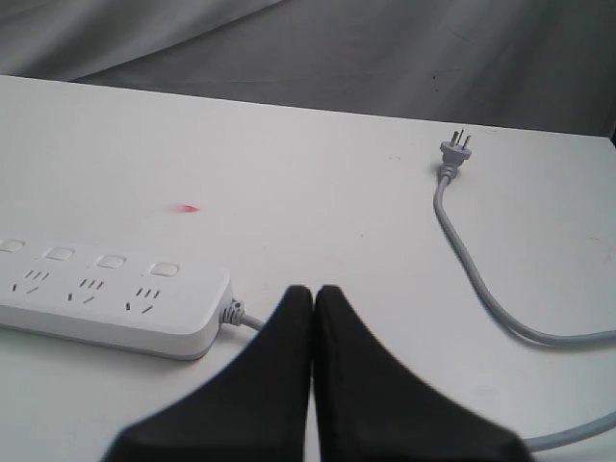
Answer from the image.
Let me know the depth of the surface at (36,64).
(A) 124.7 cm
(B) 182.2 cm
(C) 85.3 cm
A
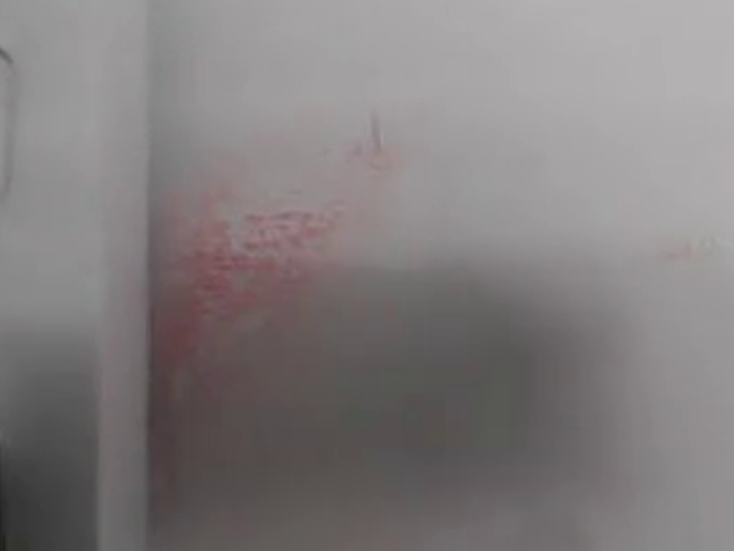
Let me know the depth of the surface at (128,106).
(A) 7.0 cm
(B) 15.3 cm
B
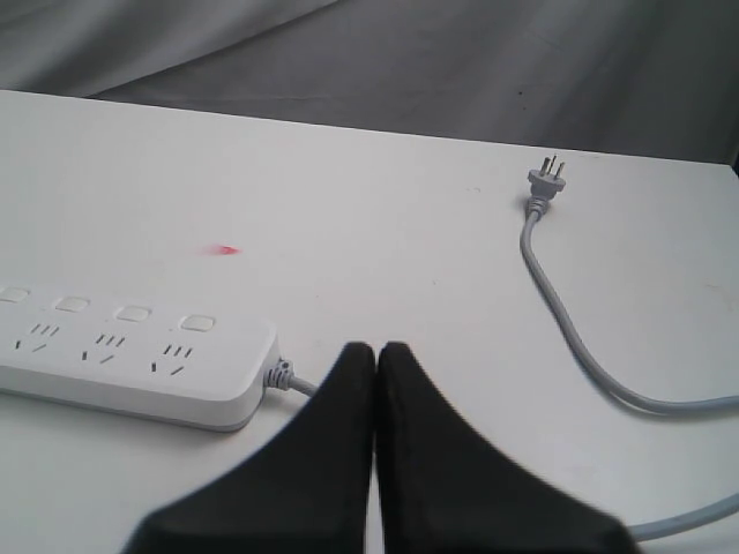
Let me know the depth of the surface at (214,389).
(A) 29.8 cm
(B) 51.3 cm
A
